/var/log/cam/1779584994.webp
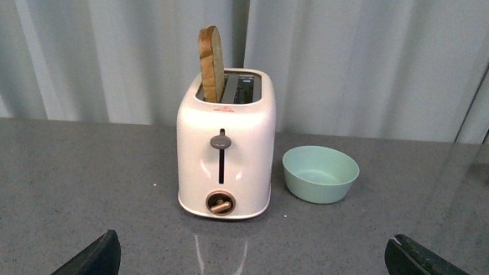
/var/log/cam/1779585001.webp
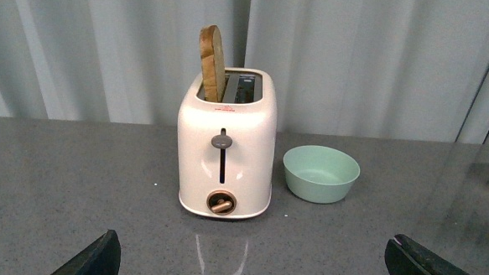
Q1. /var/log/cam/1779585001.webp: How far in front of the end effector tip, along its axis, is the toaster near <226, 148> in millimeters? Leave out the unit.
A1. 285

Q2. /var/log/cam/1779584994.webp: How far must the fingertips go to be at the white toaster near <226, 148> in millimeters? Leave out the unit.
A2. 281

